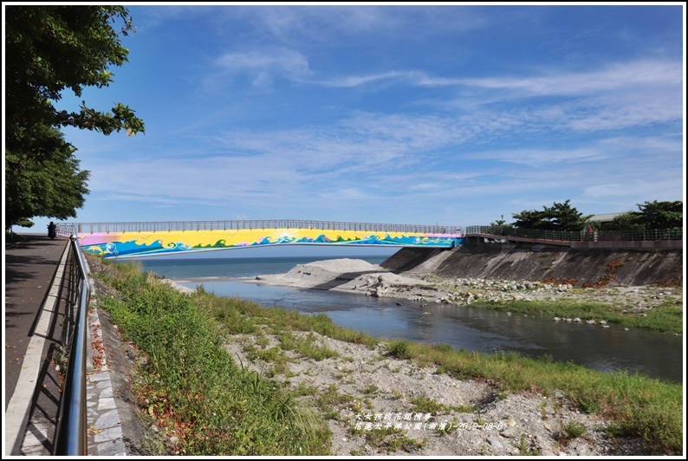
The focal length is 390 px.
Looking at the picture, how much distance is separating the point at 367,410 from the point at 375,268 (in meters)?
58.5

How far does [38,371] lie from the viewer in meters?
6.54

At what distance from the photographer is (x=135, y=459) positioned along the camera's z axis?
419cm

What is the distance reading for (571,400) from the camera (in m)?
11.4

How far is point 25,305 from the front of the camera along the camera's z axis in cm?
1021

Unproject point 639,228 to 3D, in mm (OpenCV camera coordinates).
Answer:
(32555, -238, 42781)

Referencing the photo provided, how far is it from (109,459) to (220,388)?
4.00 meters

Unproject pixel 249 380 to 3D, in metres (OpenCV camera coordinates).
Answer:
(-2.48, 3.96, 10.24)

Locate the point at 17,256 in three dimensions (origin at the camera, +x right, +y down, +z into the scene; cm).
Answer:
(-1660, 130, 1978)

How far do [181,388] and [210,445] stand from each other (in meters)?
1.92

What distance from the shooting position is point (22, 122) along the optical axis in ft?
34.1

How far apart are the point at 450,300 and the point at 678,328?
1828 centimetres

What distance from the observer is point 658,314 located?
26500 millimetres

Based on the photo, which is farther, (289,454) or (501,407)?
(501,407)

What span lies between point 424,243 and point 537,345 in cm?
4002

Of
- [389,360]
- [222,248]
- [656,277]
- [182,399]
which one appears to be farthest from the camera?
[222,248]

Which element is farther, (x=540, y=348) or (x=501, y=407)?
(x=540, y=348)

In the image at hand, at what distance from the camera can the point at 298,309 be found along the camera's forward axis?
35.7 metres

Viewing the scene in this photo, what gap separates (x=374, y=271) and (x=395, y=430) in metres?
54.7

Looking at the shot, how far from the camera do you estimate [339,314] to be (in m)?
33.1

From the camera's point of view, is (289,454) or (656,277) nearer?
(289,454)

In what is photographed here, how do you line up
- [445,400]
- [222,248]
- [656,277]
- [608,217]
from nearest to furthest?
1. [445,400]
2. [656,277]
3. [222,248]
4. [608,217]

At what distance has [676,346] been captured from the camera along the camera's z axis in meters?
20.8
